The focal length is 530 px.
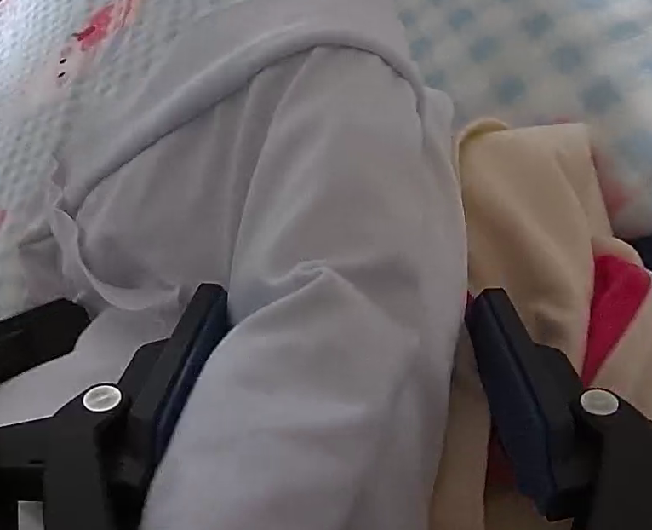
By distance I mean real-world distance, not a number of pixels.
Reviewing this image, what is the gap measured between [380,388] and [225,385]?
2.5 cm

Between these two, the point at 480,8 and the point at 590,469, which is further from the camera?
the point at 480,8

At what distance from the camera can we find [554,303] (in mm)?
113

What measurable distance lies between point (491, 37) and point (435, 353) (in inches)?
7.11

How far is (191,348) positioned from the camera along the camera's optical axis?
0.095 metres

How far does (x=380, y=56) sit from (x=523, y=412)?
0.088m

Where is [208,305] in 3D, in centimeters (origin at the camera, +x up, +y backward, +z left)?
(-0.9, -10.6, 2.4)

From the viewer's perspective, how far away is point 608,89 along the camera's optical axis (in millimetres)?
173

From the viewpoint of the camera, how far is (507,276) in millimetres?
120

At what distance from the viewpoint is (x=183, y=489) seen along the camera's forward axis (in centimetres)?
7.0

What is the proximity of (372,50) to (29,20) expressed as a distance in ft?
3.023

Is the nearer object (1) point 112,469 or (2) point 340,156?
(1) point 112,469

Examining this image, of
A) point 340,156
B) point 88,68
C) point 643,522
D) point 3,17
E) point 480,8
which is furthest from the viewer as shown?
point 3,17

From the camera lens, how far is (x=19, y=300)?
0.349 m

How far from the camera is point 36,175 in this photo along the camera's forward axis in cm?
45.1

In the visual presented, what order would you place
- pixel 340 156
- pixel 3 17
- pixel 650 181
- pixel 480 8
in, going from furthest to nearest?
pixel 3 17 → pixel 480 8 → pixel 650 181 → pixel 340 156

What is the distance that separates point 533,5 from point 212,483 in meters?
0.235

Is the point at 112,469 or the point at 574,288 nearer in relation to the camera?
the point at 112,469

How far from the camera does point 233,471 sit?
7.2 centimetres

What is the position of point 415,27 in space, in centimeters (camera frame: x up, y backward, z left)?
(12.4, -25.2, -4.7)

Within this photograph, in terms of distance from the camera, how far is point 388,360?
9.0 cm

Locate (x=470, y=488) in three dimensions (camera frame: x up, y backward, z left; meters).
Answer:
(-0.048, -0.100, -0.029)
